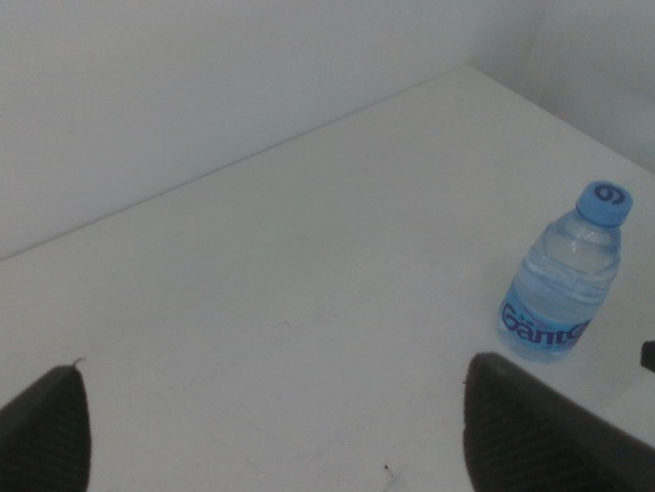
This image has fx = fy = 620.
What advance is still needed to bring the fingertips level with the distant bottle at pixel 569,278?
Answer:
300 millimetres.
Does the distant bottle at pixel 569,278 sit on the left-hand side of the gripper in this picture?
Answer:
No.
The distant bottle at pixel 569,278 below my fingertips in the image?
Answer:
No.
